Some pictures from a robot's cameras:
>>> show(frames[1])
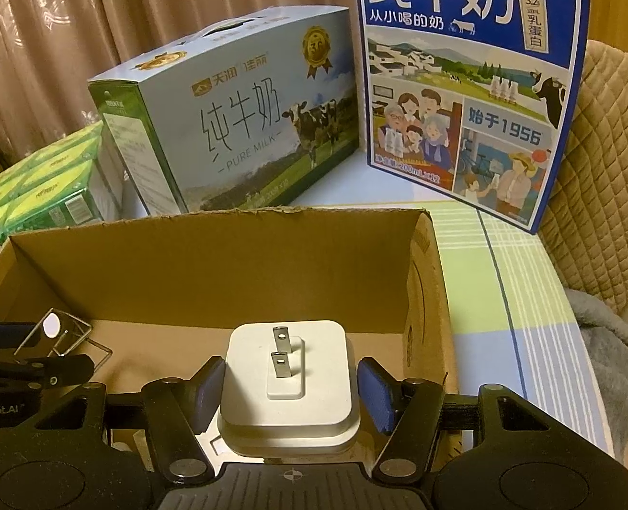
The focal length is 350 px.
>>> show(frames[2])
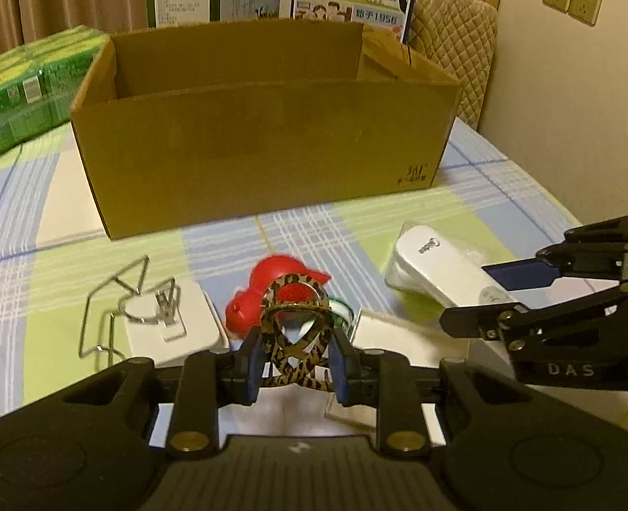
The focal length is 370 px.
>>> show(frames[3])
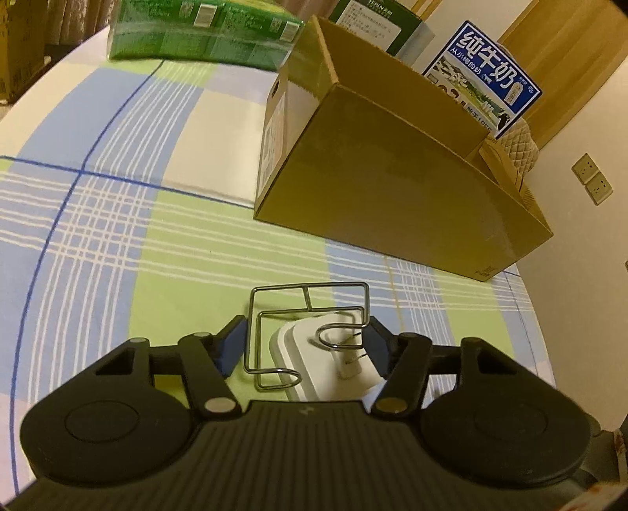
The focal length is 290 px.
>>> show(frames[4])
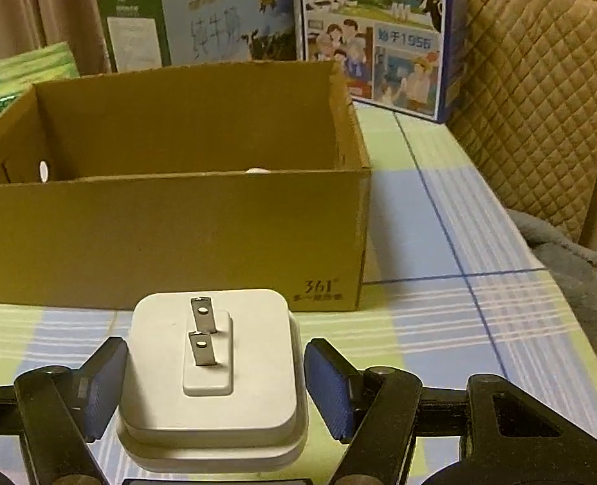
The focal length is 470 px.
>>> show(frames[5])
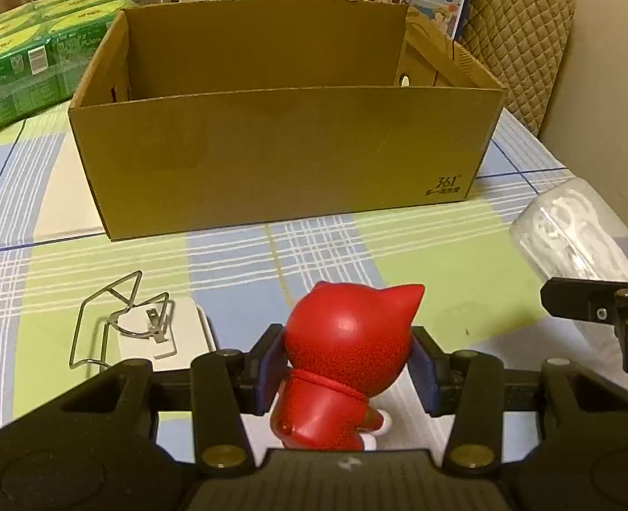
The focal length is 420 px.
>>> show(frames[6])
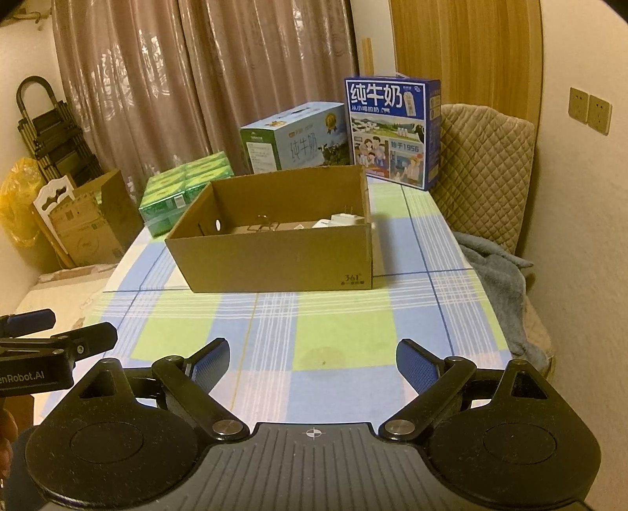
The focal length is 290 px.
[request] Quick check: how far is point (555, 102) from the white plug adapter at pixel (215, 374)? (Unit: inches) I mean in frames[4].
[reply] about 32.1 inches
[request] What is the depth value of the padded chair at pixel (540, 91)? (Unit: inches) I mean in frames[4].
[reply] about 28.3 inches
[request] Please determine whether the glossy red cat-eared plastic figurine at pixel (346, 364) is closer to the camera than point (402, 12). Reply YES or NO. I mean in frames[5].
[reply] YES
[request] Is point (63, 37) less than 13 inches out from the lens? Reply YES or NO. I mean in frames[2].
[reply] NO
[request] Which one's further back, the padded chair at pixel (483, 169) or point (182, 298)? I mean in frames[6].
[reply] the padded chair at pixel (483, 169)
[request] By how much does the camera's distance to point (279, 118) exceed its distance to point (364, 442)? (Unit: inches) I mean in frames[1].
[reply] about 5.4 inches
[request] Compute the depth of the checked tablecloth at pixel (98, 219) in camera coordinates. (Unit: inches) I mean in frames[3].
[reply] about 6.5 inches
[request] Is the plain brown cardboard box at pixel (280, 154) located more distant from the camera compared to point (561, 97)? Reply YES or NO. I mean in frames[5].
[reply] NO
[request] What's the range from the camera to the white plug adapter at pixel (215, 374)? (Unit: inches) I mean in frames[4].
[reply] about 4.9 inches
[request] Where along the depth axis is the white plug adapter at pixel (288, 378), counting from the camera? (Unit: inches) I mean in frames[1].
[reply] about 4.9 inches
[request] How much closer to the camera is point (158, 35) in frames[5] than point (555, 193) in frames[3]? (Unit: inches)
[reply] 13.2 inches
